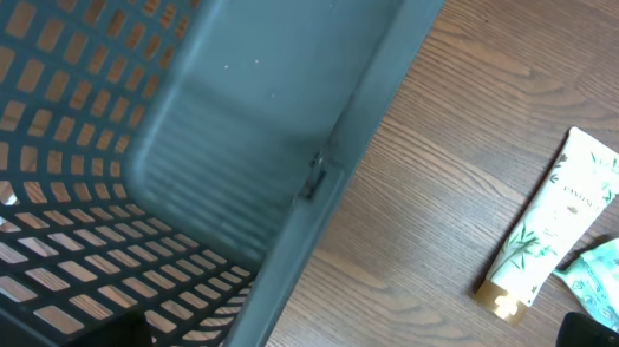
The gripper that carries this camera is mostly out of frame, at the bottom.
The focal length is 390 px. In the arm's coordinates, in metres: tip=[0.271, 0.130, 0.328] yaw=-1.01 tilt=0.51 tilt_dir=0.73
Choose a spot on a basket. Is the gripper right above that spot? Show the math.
Basket: pixel (178, 102)
Spot straight below the gripper: (375, 243)
Gap right in the picture ≈ -0.238 m
Gap up in the picture ≈ 0.167 m
Picture right, in the arm's axes = (cos(yaw), sin(yaw)) = (cos(-1.01), sin(-1.01)) = (0.532, -0.847)
Picture up, in the arm's axes = (-sin(yaw), cos(yaw)) = (0.847, 0.532)
Move = gap right × picture right + gap up × picture up = -0.238 × (0.532, -0.847) + 0.167 × (0.847, 0.532) = (0.015, 0.290) m
New position = tip + move = (0.271, 0.130) + (0.015, 0.290) = (0.286, 0.420) m
Length of the move = √(0.015² + 0.290²) = 0.290 m
Lined up (within 0.02 m)? 0.290 ≥ 0.02, so no
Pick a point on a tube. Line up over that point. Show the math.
Tube: pixel (591, 172)
Spot straight below the gripper: (375, 243)
Gap right in the picture ≈ 0.222 m
Gap up in the picture ≈ 0.077 m
Picture right, in the arm's axes = (cos(yaw), sin(yaw)) = (cos(-1.01), sin(-1.01)) = (0.532, -0.847)
Picture up, in the arm's axes = (-sin(yaw), cos(yaw)) = (0.847, 0.532)
Move = gap right × picture right + gap up × picture up = 0.222 × (0.532, -0.847) + 0.077 × (0.847, 0.532) = (0.183, -0.147) m
New position = tip + move = (0.271, 0.130) + (0.183, -0.147) = (0.454, -0.017) m
Length of the move = √(0.183² + (-0.147)²) = 0.235 m
Lined up already (within 0.02 m)? 0.235 ≥ 0.02, so no
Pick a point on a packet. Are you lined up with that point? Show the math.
Packet: pixel (604, 277)
Spot straight below the gripper: (375, 243)
Gap right in the picture ≈ 0.226 m
Gap up in the picture ≈ -0.029 m
Picture right, in the arm's axes = (cos(yaw), sin(yaw)) = (cos(-1.01), sin(-1.01)) = (0.532, -0.847)
Picture up, in the arm's axes = (-sin(yaw), cos(yaw)) = (0.847, 0.532)
Move = gap right × picture right + gap up × picture up = 0.226 × (0.532, -0.847) + (-0.029) × (0.847, 0.532) = (0.096, -0.207) m
New position = tip + move = (0.271, 0.130) + (0.096, -0.207) = (0.367, -0.077) m
Length of the move = √(0.096² + (-0.207)²) = 0.228 m
Lined up (within 0.02 m)? 0.228 ≥ 0.02, so no
